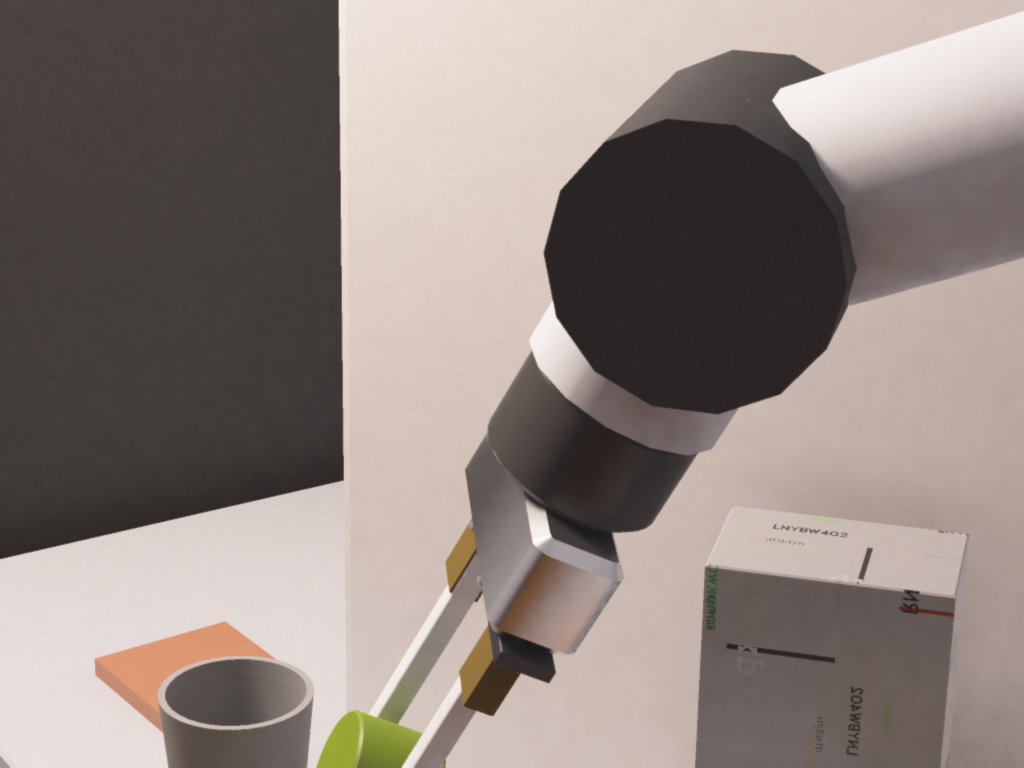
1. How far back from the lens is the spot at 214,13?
It's about 133.4 cm away.
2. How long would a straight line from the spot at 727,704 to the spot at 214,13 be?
Approximately 58.3 cm.
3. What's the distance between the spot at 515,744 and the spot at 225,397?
Roughly 40.2 cm.
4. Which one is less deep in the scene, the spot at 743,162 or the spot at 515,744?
The nearer one is the spot at 743,162.
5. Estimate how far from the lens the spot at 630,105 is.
The camera is 96.9 cm from the spot at 630,105.
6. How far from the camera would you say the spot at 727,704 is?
Its depth is about 94.1 cm.
